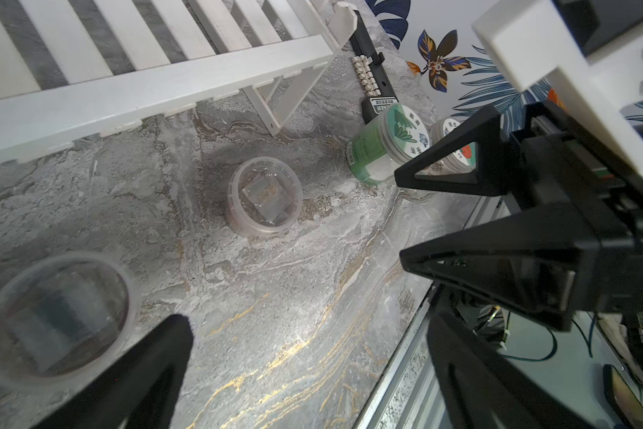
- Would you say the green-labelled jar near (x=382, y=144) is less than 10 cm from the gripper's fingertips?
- No.
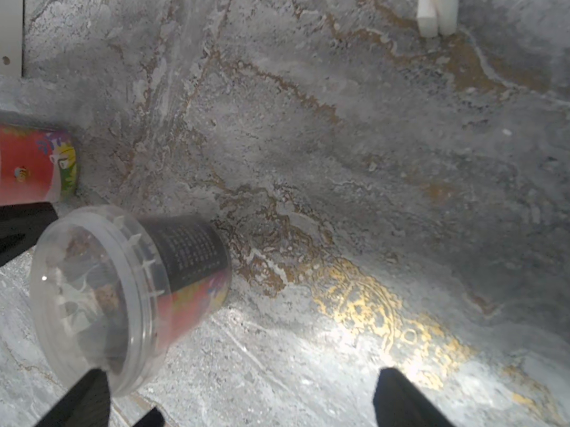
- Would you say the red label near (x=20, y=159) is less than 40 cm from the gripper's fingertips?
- Yes.
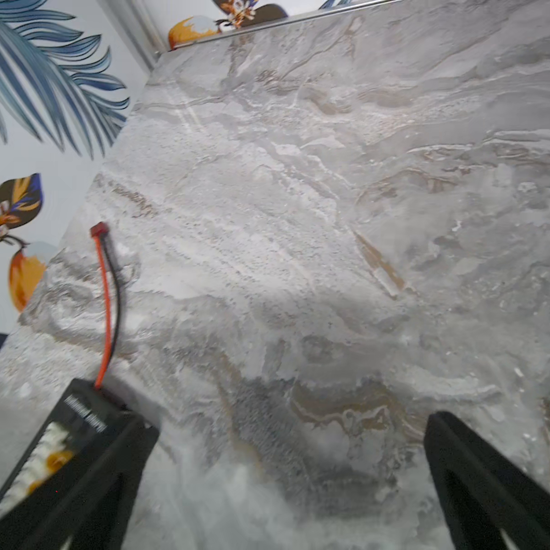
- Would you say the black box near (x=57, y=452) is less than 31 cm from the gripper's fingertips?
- Yes.
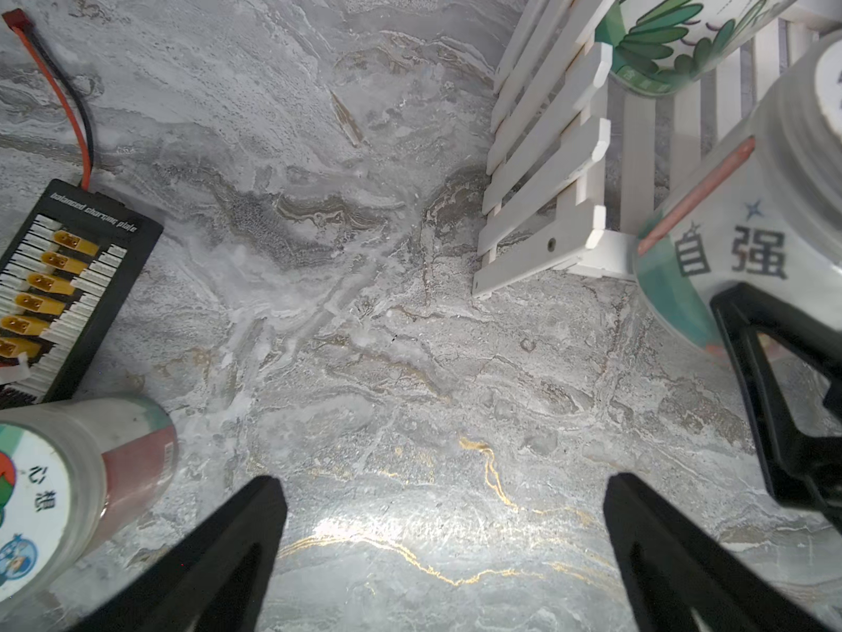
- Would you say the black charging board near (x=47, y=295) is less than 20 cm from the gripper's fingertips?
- No.
